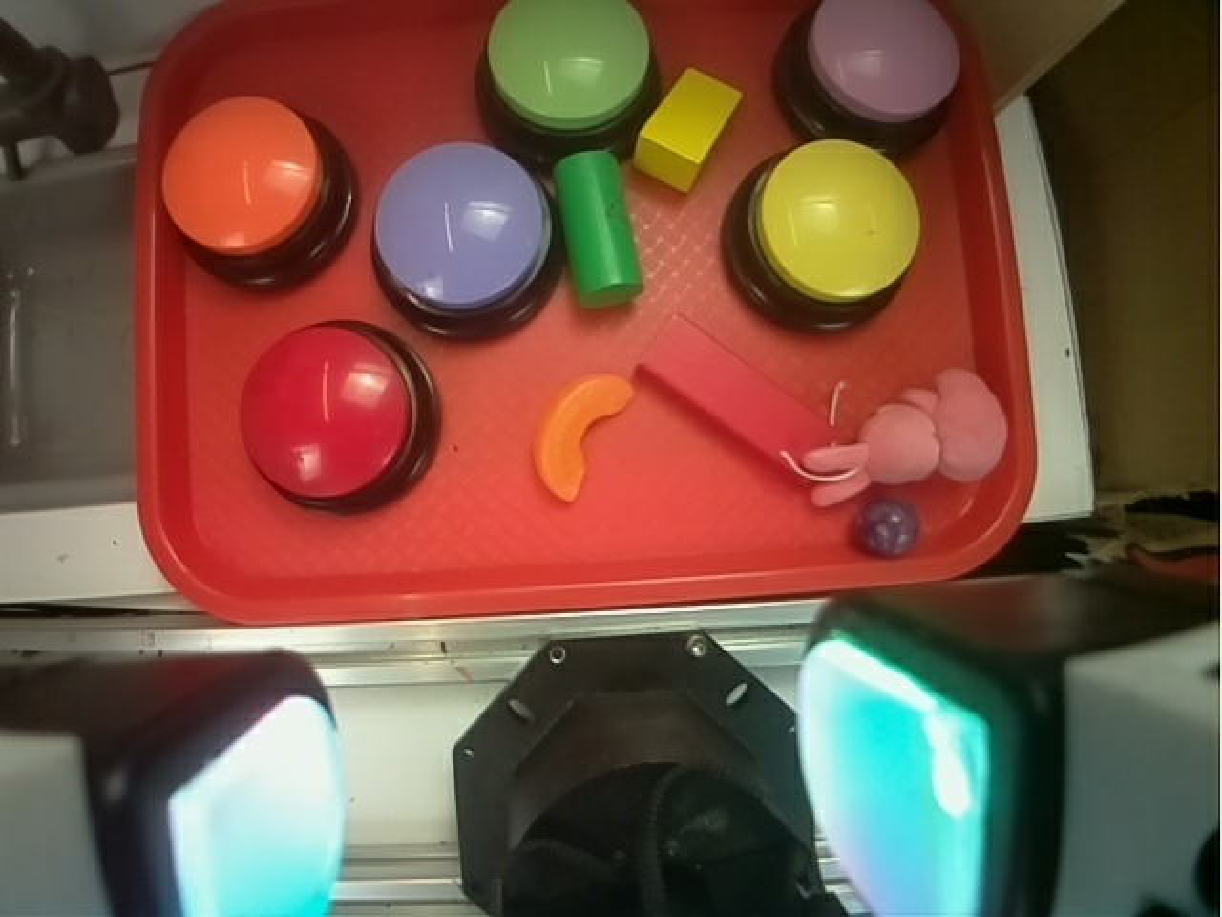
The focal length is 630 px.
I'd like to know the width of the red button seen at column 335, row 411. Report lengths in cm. Just about 8.0 cm.
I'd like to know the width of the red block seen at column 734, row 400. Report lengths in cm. Just about 3.0 cm.
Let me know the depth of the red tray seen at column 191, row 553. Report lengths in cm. It's about 27.5 cm away.
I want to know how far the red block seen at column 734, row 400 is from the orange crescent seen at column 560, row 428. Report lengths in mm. 78 mm or so.
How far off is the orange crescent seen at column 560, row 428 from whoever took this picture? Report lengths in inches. Its depth is about 10.9 in.
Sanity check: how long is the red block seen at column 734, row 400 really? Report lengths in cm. Probably 8.5 cm.
